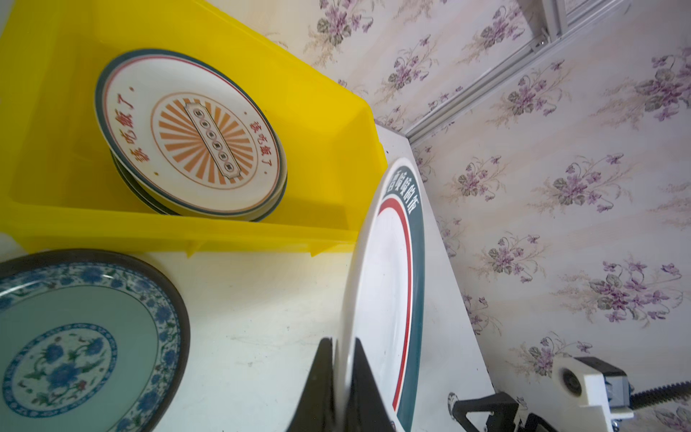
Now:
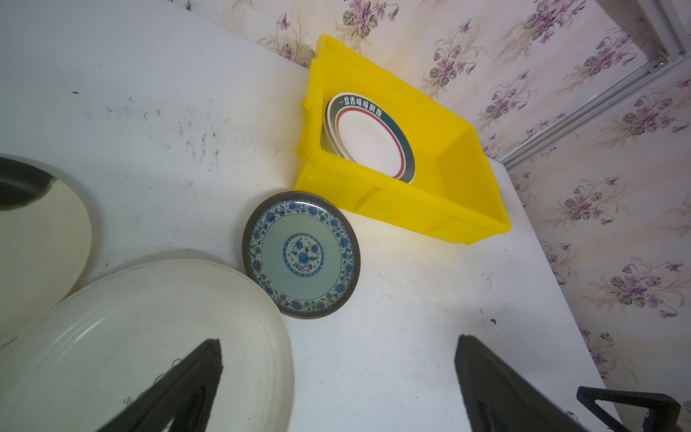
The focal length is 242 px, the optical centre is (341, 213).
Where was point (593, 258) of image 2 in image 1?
[477, 232]
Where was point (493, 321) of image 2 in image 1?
hidden
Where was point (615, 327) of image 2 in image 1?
[489, 292]
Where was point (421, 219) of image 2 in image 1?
[296, 245]
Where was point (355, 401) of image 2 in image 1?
out of view
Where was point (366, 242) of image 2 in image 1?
[216, 293]
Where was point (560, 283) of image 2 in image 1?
[451, 256]
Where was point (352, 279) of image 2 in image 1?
[173, 377]
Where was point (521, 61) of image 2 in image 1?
[422, 22]
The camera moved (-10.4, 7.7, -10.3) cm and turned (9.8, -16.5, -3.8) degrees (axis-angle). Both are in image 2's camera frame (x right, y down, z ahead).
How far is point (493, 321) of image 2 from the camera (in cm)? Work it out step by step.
Same point in image 1: hidden, so can't triangulate
Depth by eye ≈ 42.7 cm
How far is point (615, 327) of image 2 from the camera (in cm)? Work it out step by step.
Same point in image 1: (489, 292)
Lens distortion: small, but non-square pixels can throw off triangulation
Depth by eye ≈ 57.9 cm
